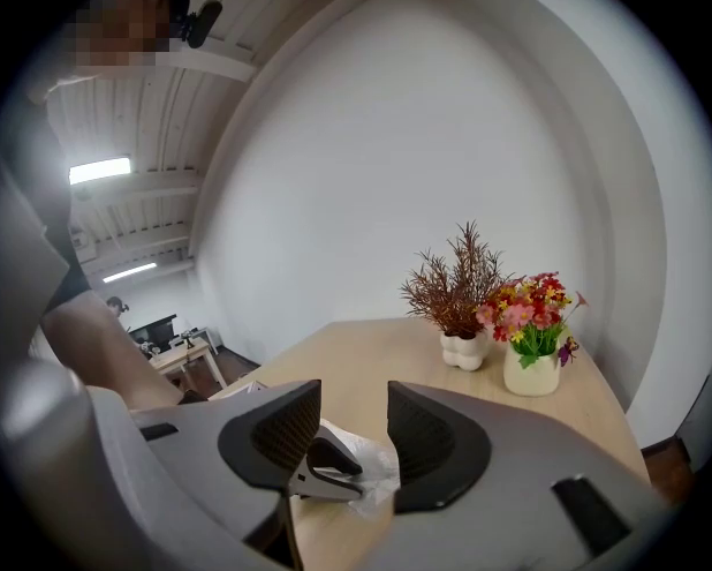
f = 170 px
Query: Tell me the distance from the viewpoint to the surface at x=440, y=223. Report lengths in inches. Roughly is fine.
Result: Around 24 in.
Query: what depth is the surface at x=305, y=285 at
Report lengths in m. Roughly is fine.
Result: The surface at x=305, y=285 sits about 1.09 m away.
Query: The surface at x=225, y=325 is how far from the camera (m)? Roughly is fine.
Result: Roughly 2.48 m.
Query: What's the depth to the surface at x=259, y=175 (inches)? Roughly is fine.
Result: The camera is 43 in from the surface at x=259, y=175.
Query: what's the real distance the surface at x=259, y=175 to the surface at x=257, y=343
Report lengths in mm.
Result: Around 1742 mm, point to point.
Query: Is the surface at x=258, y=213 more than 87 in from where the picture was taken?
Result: No
